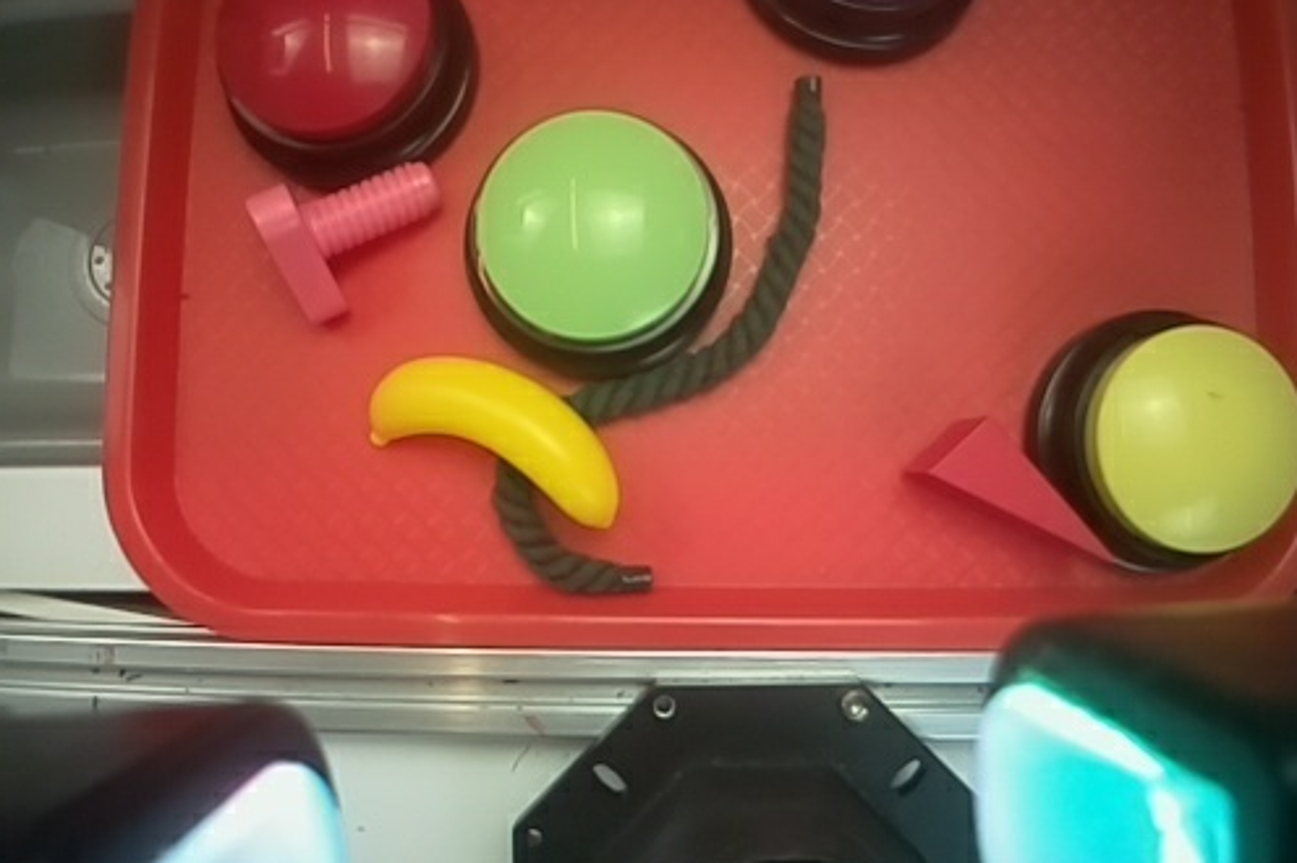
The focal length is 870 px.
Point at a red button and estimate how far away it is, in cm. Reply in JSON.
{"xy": [328, 43], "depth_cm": 25.5}
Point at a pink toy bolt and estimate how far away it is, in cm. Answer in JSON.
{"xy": [338, 231], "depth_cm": 26.7}
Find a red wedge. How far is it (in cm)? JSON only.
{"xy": [1002, 479], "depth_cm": 26.8}
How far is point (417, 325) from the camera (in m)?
0.286
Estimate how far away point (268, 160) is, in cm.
28.4
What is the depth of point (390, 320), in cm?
28.6
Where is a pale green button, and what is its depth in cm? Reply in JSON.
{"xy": [594, 231], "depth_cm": 25.6}
